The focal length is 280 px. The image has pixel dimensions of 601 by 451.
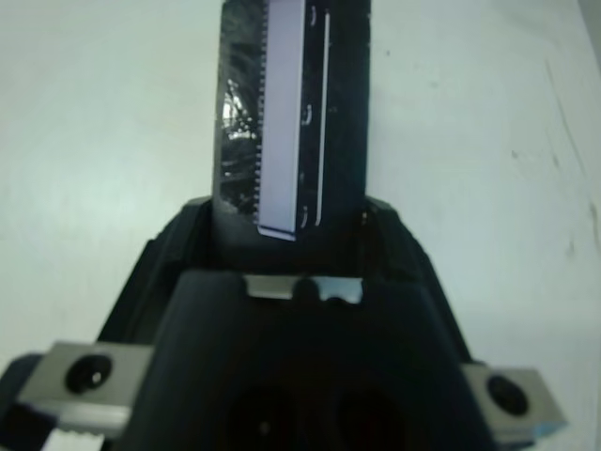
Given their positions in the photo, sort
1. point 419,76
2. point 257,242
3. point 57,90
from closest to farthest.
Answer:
point 257,242 → point 57,90 → point 419,76

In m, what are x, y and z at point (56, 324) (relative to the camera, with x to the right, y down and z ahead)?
(-0.086, 0.037, 0.104)

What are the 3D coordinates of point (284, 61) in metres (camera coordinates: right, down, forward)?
(0.000, -0.059, 0.099)

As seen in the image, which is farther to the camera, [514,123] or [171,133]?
[514,123]

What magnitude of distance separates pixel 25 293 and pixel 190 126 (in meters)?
0.095

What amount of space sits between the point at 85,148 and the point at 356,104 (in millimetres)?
115

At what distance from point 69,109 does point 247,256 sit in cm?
10.7

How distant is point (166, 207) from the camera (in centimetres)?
12.0

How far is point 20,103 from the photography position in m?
0.120

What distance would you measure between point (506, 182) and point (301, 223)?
131 mm

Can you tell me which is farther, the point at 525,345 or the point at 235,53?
the point at 525,345

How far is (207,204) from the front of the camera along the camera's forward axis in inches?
4.01

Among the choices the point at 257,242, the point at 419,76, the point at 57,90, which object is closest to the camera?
the point at 257,242

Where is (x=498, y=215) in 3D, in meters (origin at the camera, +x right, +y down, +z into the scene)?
(0.114, -0.006, 0.146)

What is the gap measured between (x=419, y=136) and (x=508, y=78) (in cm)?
8.4

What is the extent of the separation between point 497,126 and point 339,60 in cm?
12.0

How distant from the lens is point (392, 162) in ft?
0.472

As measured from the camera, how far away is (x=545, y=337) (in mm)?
134

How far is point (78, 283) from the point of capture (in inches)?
4.24

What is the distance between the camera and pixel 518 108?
0.167 m

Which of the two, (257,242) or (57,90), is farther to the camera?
(57,90)

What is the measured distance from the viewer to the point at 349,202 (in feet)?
0.333

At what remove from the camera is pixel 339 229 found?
0.100 m
